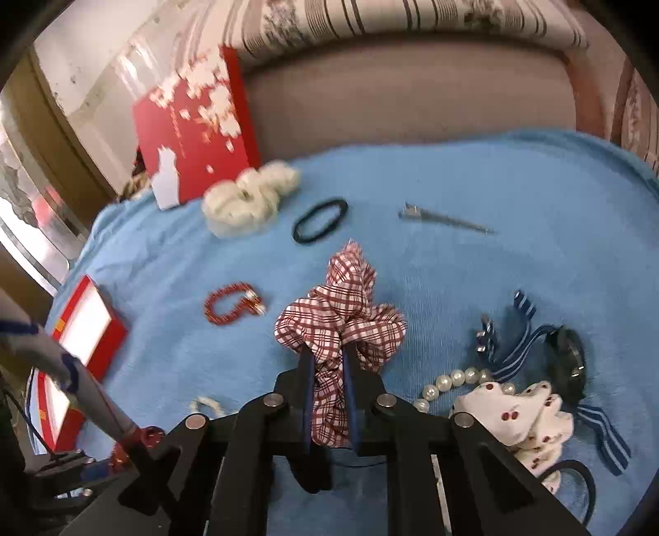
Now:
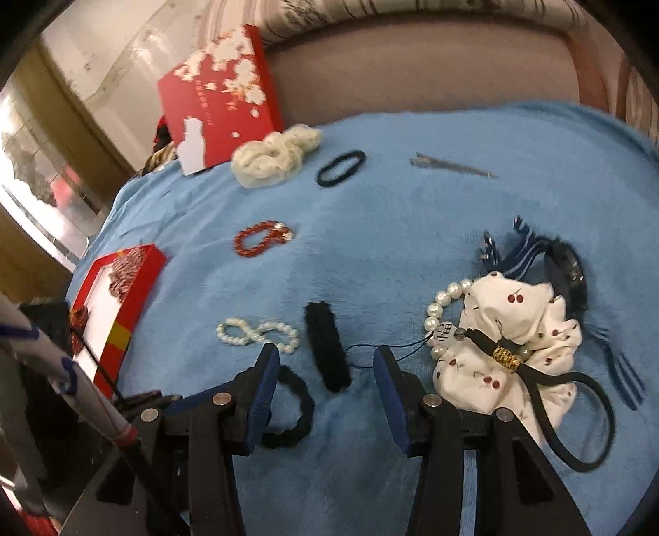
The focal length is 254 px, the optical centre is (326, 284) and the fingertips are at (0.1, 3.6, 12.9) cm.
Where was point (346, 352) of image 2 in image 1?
[325, 450]
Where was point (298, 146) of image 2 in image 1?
[273, 191]
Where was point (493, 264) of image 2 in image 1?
[489, 358]
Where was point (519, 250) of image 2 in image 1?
[519, 341]
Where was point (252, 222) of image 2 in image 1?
[223, 282]
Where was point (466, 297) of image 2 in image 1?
[457, 401]
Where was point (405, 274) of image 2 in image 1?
[391, 364]
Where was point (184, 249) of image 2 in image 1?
[154, 305]
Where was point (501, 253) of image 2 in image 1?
[499, 338]
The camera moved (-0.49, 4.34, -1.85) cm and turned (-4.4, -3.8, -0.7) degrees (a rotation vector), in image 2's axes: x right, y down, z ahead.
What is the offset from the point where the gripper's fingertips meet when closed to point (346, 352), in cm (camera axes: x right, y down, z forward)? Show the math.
In image 1: (325, 450)
Lens distortion: too large to triangulate
Depth ≈ 14.8 cm
Right of the camera = (x − centre x) × depth ÷ focal length = (346 − 326) × 14.8 ÷ 254 = 1.2 cm
Down from the camera = (y − centre y) × depth ÷ focal length = (352 − 284) × 14.8 ÷ 254 = 4.0 cm
Offset = (right, down, depth) − fingertips = (1.2, 4.0, 14.8) − (0.1, 3.6, 12.9) = (1.1, 0.4, 1.9) cm
Would closing now pinch that exact spot? no
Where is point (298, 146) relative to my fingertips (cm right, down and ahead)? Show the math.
In image 1: (273, 191)
Lens distortion: too large to triangulate
Depth ≈ 26.6 cm
Right of the camera ≈ -3.2 cm
Down from the camera ≈ -16.2 cm
Offset = (right, down, depth) − fingertips = (-3.2, -16.2, 26.6) − (0.1, 3.6, 12.9) = (-3.3, -19.8, 13.7) cm
Would closing now pinch that exact spot? no
